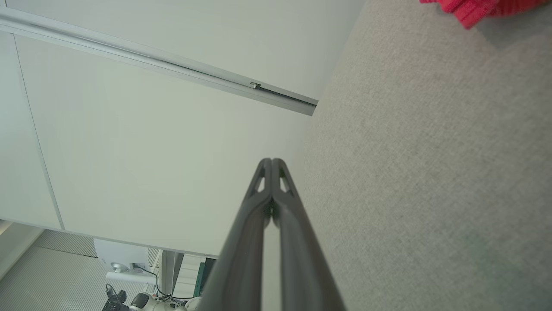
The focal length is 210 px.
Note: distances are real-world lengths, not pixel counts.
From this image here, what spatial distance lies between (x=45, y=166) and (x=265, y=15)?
113.9 cm

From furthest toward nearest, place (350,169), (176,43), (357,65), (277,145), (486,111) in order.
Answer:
(277,145)
(176,43)
(357,65)
(350,169)
(486,111)

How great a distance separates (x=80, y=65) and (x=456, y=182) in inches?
39.36

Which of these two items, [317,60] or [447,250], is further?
[317,60]

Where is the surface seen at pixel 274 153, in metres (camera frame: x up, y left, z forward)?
(-0.002, 0.005, 0.874)

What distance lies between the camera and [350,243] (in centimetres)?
22.9

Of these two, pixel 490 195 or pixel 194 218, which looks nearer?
pixel 490 195

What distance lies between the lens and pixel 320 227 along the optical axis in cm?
29.5

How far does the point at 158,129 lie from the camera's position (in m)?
0.81

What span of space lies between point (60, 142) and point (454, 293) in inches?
48.74

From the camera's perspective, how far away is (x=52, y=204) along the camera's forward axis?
3.339 feet

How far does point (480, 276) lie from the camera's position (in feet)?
0.39

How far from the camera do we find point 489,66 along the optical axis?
13.5cm

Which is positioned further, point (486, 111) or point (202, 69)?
point (202, 69)

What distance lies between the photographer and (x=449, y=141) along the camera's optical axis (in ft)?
0.50

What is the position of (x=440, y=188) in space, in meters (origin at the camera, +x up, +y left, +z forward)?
(-0.026, -0.120, 0.151)

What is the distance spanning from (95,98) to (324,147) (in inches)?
33.60

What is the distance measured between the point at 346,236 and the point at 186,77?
2.300 ft

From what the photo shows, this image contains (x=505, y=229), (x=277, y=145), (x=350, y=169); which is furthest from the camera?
(x=277, y=145)

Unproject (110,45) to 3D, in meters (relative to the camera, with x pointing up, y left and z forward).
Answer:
(0.345, 0.533, 0.657)

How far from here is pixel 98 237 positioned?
45.76 inches

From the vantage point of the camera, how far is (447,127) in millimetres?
155
